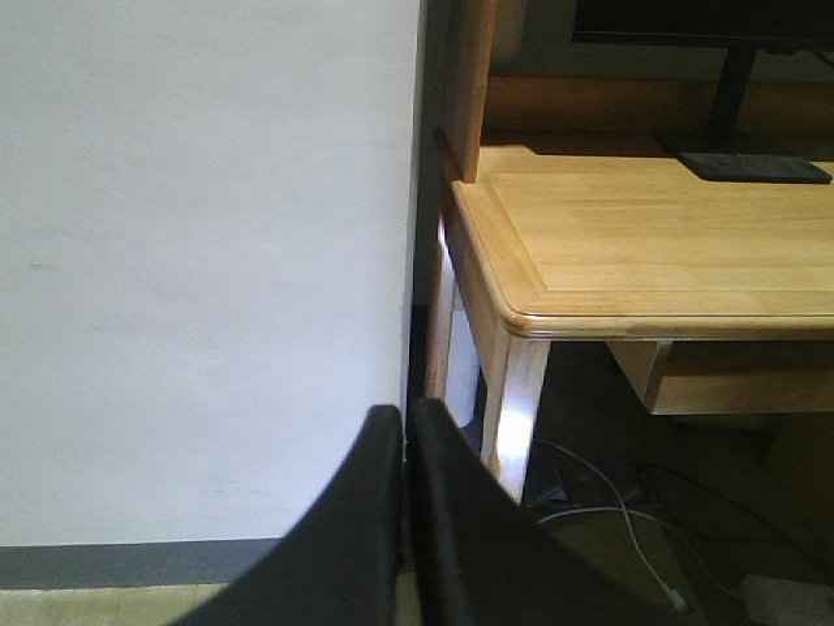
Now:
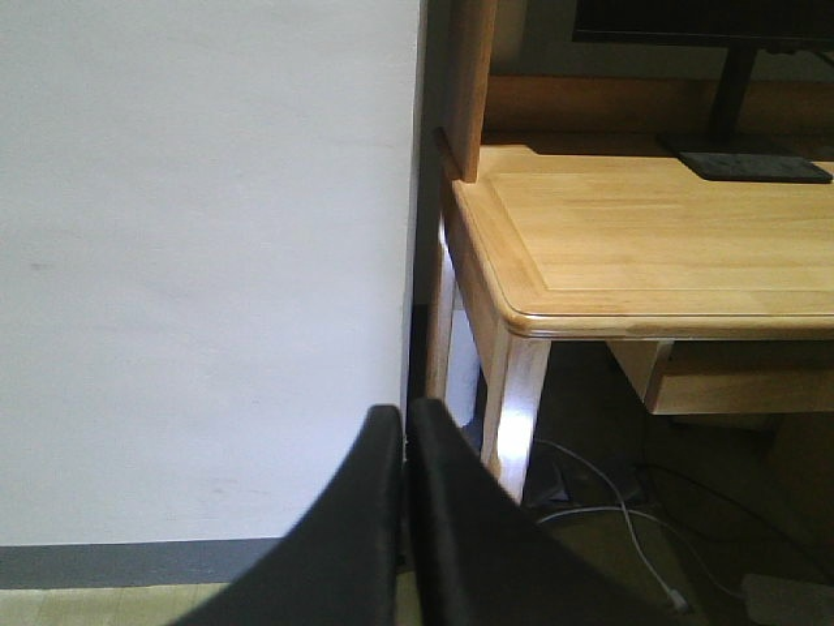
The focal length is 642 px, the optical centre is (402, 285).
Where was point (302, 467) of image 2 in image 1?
[302, 467]
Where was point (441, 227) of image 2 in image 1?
[440, 228]
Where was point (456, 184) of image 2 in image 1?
[456, 185]
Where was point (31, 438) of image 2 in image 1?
[32, 439]
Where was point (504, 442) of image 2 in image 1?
[504, 442]
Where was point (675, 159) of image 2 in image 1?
[674, 160]
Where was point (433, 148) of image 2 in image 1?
[432, 148]
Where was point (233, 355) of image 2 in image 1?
[233, 355]
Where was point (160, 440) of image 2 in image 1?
[160, 440]
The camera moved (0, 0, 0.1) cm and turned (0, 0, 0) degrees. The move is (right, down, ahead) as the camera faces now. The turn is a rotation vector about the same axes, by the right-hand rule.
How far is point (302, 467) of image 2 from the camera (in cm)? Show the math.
In image 1: (302, 467)
Lens distortion: small
Corrected for the turn = (302, 467) rotated by (0, 0, 0) degrees = (302, 467)
Shift in x = 302 - 302 = 0 px, too small to triangulate
Estimated depth ~ 100.0 cm
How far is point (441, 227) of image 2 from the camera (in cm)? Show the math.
In image 1: (440, 228)
Lens distortion: small
Corrected for the turn = (440, 228) rotated by (0, 0, 0) degrees = (440, 228)
Shift in x = 440 - 441 = -1 px, too small to triangulate
Estimated depth ~ 88.2 cm
